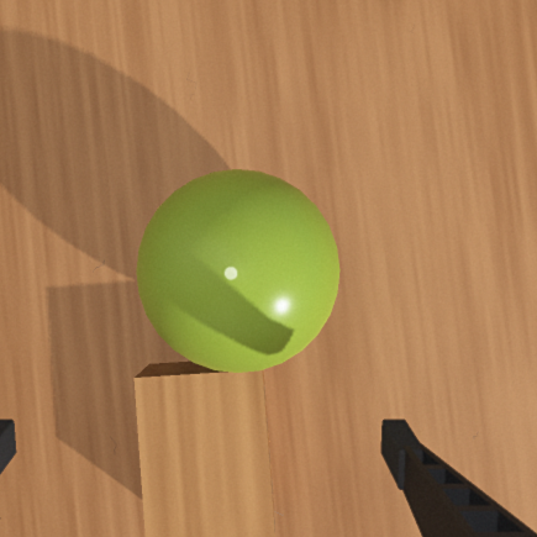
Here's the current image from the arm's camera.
Prompt: How far would the fingers have to move in a straight line to touch the block (m)? Answer in JSON.
Response: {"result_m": 0.054}

Prompt: What translation, sideways and vertical only, points the jaws at the ball (m)? Answer in JSON. Use signs: + is right and down.
Response: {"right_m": 0.010, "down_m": -0.041}

Prompt: Checking alignment with the spot at pixel column 63, row 491: does the arm go left or right? Answer in JSON.
Response: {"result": "left"}

Prompt: How far in front of the tool tip does the ball sit along the gripper's pointing direction, ignoring sideways offset (m)? Answer in JSON.
Response: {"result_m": 0.014}

Prompt: What's the distance to the spot at pixel column 240, row 101 from the camera position (m)? Answer in JSON.
Response: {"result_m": 0.219}

Prompt: What is the vertical displacement of the spot at pixel column 63, row 491 from the gripper axis in the end effector's frame (m)? Answer in JSON. Count down as positive.
Response: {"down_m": 0.061}

Prompt: Relative to the gripper, how far over to the left or right is the spot at pixel column 240, row 101 (m)? Answer in JSON. Count right as positive.
Response: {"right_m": 0.011}

Prompt: From the end effector's own viewpoint, up or down to point at the spot at pixel column 240, row 101? Answer in JSON.
Response: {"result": "up"}

